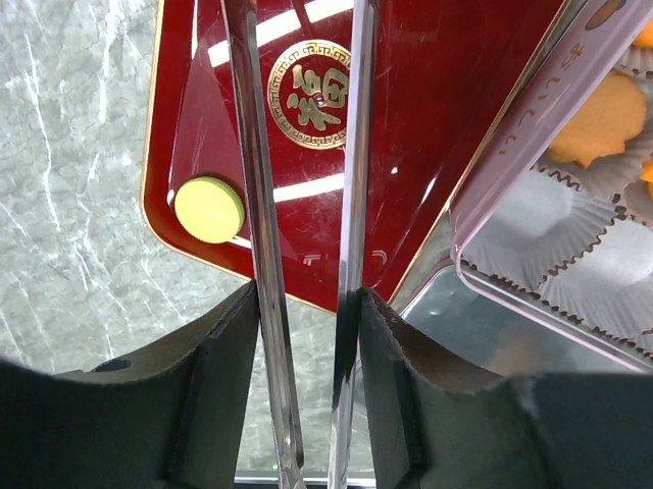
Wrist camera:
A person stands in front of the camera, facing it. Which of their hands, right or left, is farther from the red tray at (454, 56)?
right
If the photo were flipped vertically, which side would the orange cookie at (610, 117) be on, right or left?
right
